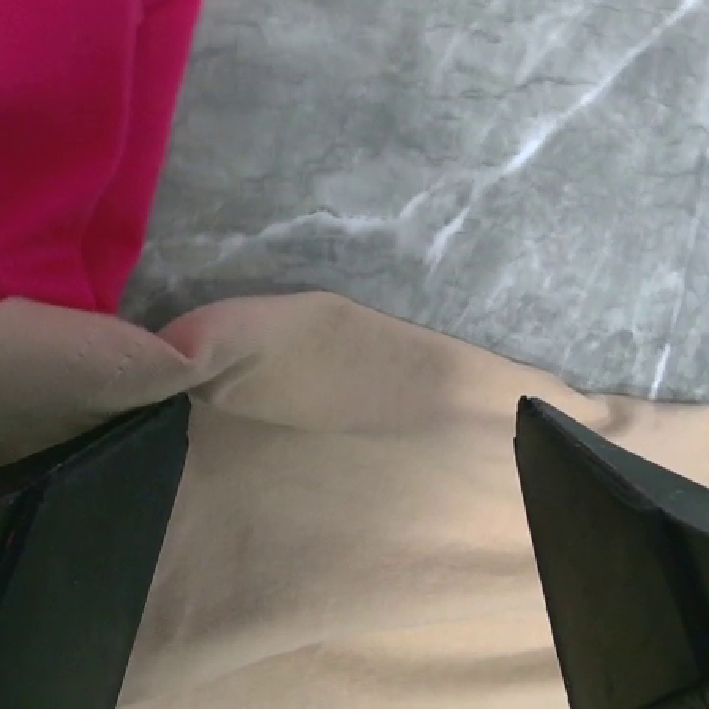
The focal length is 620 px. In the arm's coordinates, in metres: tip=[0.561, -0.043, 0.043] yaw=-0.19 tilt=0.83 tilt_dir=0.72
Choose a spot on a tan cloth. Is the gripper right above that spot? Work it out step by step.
Tan cloth: at (348, 559)
Going straight down, the gripper lands at: (305, 382)
Error right in the image ≈ 0.015 m
Error up in the image ≈ -0.062 m
Image right, in the arm's axes = (cos(yaw), sin(yaw)) = (cos(-0.19), sin(-0.19)) = (0.982, -0.189)
Image up, in the arm's axes = (-sin(yaw), cos(yaw)) = (0.189, 0.982)
Move = error right · image right + error up · image up = 0.015 · (0.982, -0.189) + (-0.062) · (0.189, 0.982) = (0.003, -0.064) m
Goal = tip + move = (0.561, -0.043) + (0.003, -0.064) = (0.564, -0.107) m
Distance to move = √(0.003² + (-0.064)²) = 0.064 m
Lined up (within 0.02 m)? 0.064 ≥ 0.02, so no
